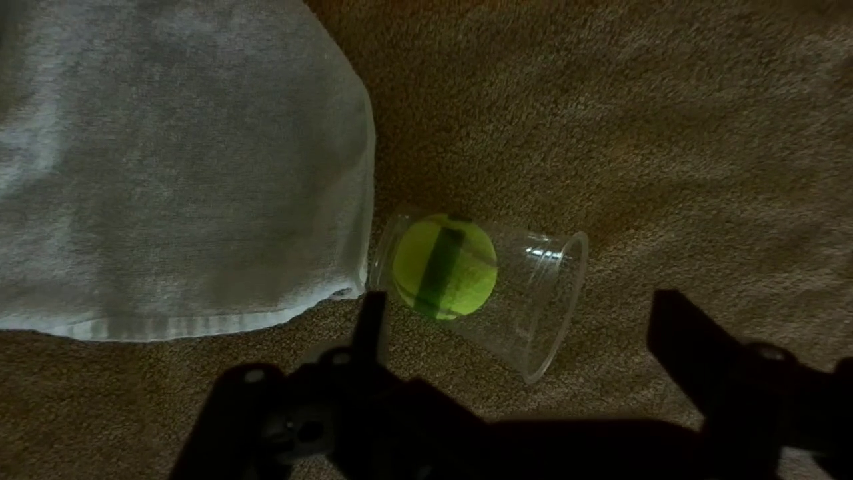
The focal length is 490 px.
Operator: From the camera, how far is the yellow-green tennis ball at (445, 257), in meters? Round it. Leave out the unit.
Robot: 0.27
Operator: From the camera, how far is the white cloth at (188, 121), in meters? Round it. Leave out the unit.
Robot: 0.30
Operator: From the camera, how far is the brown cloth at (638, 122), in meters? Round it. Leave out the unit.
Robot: 0.32
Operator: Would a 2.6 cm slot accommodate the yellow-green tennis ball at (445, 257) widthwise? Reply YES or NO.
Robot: NO
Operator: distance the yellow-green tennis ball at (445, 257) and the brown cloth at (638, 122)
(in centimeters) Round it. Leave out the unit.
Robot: 16
